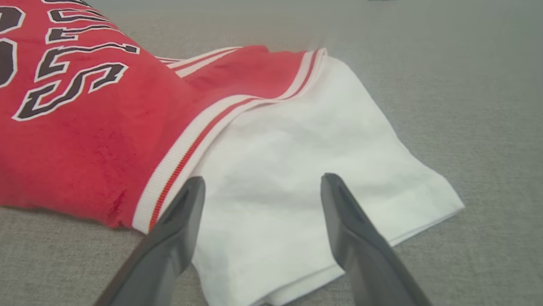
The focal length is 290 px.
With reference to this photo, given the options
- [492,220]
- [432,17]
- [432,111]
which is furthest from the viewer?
[432,17]

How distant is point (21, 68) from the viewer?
0.169m

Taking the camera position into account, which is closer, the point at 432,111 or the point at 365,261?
the point at 365,261

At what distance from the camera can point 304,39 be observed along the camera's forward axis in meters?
0.274

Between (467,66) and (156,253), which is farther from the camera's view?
(467,66)

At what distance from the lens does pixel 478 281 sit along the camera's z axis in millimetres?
125

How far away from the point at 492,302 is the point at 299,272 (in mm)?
78

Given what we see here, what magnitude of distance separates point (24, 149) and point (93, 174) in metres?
0.042

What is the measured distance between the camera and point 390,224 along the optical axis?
0.458 feet

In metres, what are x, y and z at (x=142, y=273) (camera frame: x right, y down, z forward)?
(-0.029, 0.027, 0.066)

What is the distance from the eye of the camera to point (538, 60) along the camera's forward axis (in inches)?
9.28

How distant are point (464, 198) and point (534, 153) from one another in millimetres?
60

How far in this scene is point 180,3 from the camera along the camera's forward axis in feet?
2.043

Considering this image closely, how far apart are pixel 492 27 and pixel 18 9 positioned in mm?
421

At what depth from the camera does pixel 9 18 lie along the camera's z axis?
0.187 meters

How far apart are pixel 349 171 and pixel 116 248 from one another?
0.118m

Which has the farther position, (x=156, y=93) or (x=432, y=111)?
(x=432, y=111)

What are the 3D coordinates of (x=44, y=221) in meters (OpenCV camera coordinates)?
(-0.118, 0.036, 0.145)

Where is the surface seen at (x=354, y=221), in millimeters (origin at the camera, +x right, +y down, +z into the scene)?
(22, 18, 81)

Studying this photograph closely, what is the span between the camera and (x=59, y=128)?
15.2 centimetres

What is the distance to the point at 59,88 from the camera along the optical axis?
6.37 inches

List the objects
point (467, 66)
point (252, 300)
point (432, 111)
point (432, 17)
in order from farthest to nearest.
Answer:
point (432, 17) → point (467, 66) → point (432, 111) → point (252, 300)

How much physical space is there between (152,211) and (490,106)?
218 mm
